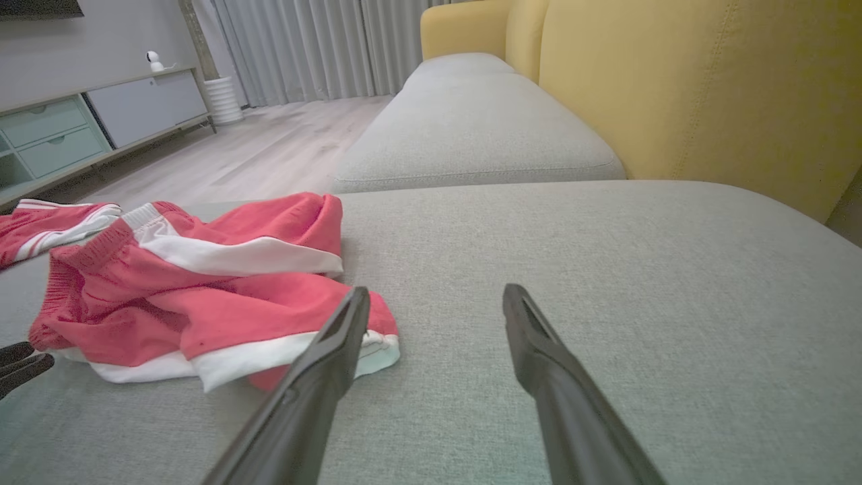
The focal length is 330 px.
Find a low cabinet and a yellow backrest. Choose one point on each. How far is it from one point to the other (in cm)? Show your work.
Low cabinet: pixel (100, 115), depth ~ 177.8 cm
Yellow backrest: pixel (674, 87), depth ~ 47.5 cm
Difference across the image ~ 230.5 cm
Depth difference = 177.8 - 47.5 = 130.3 cm
Straight-line distance = sqrt(difference across the image**2 + depth difference**2) = sqrt(230.5**2 + 130.3**2) = 264.8 cm
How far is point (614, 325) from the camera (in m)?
0.21
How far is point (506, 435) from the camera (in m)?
0.17
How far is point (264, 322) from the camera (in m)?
0.17
